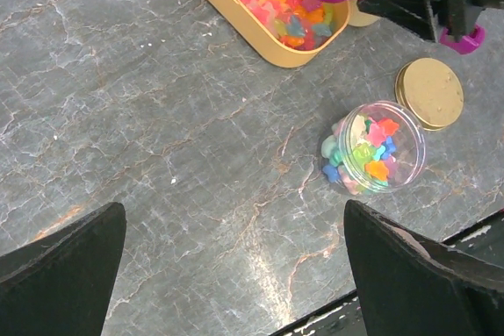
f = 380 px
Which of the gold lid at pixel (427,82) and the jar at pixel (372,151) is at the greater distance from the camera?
the gold lid
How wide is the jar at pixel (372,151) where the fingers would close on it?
approximately 9.5 centimetres
